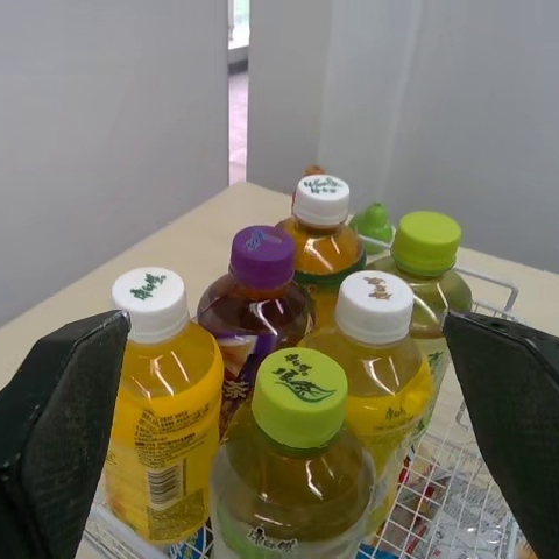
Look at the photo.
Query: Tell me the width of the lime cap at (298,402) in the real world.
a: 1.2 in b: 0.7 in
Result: a
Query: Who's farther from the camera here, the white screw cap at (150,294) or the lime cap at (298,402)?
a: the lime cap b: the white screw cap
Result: b
